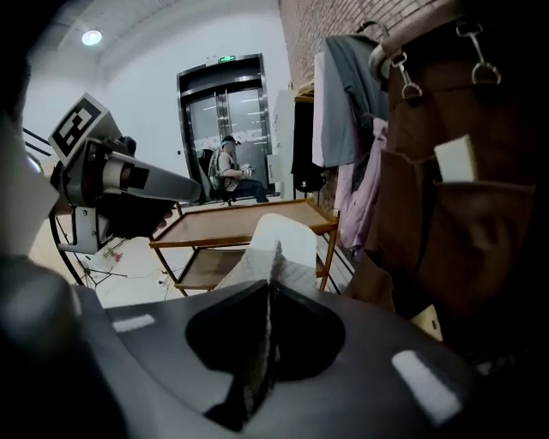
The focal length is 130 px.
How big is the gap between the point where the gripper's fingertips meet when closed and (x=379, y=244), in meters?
0.242

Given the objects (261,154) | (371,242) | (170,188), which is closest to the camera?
(170,188)

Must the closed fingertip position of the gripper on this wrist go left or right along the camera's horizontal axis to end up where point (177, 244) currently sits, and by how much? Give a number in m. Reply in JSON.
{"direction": "left", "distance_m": 0.302}

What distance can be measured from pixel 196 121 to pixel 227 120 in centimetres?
74.6

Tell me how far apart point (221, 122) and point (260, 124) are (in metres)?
0.851

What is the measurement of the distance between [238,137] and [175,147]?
1.455 metres

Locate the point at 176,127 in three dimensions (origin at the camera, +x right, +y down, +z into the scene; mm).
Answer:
(-2095, -1965, 2135)

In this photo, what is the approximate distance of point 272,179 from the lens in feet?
6.183

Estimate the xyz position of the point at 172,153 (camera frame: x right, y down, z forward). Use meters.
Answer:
(-2.245, -1.445, 2.360)

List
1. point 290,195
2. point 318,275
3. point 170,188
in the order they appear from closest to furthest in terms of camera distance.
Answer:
point 170,188
point 318,275
point 290,195

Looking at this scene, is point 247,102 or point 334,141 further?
point 247,102

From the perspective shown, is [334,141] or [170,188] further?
[334,141]

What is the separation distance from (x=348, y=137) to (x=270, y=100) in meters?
2.789

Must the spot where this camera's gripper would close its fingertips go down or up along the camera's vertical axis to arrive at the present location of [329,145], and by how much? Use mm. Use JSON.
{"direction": "up", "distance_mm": 283}

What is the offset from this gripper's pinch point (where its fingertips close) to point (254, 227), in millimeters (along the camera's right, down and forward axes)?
(-52, -14, 335)

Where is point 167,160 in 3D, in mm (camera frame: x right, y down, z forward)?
(-2416, -1298, 2409)

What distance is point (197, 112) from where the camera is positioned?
2.189 metres

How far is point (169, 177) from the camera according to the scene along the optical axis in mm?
103

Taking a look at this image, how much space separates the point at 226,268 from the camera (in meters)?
0.564

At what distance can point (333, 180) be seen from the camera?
1.260 m

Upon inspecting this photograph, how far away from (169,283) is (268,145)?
2902 mm

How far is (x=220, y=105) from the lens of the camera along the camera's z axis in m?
2.192

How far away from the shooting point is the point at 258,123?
95.92 inches

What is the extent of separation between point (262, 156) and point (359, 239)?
2807mm

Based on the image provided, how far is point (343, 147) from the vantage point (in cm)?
33.4

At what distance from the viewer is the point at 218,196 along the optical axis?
1901mm

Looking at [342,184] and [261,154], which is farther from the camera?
[261,154]
